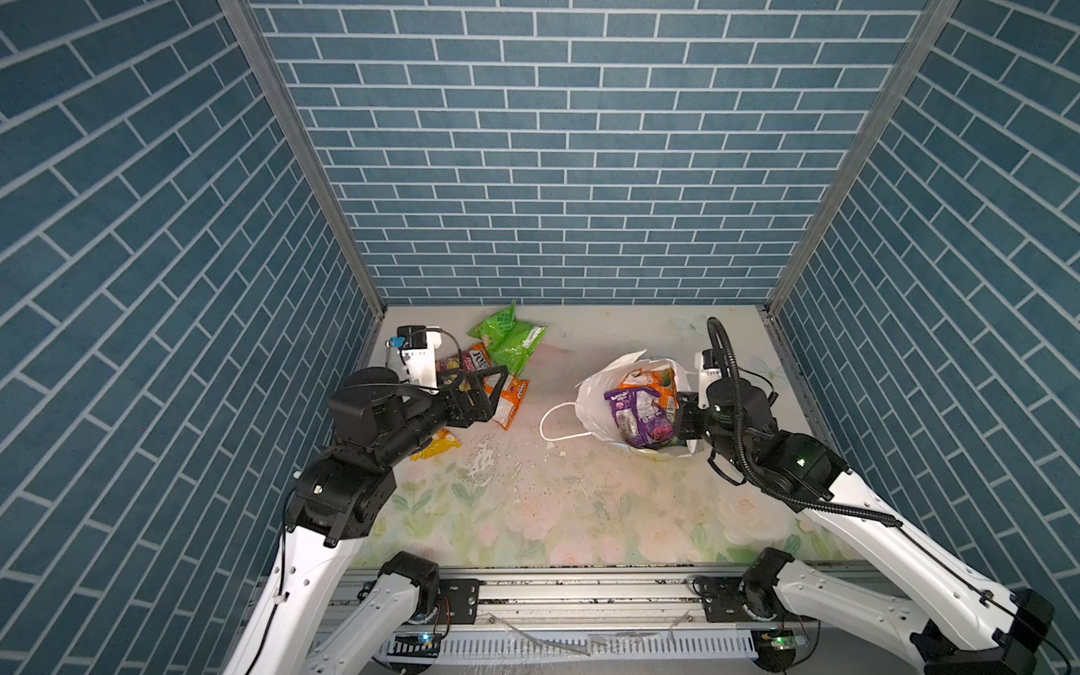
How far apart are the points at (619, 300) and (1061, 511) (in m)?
0.943
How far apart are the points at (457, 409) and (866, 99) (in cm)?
100.6
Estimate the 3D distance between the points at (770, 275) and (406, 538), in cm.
114.8
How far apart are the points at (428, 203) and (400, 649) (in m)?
0.938
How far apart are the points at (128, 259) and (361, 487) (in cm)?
46.2
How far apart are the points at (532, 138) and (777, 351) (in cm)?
87.1
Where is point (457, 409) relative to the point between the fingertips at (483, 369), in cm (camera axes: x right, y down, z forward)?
-1.6, 4.6, -9.7
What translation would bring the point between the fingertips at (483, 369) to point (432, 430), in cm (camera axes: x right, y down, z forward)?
-4.5, 7.1, -10.4
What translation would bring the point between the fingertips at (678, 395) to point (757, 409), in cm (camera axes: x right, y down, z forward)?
3.1, -1.2, -23.4
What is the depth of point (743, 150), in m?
0.925
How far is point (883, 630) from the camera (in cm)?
49.9
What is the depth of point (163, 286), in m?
0.590
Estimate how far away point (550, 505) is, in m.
0.871
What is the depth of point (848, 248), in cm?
96.7
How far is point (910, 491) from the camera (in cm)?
78.9
